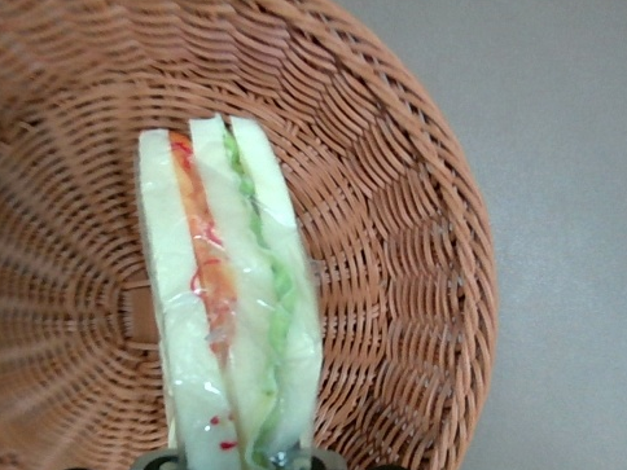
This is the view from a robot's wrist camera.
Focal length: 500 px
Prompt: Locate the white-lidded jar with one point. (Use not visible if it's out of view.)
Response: not visible

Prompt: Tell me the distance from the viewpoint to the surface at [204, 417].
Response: 10.6 cm

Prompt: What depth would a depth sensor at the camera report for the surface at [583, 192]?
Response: 25.4 cm

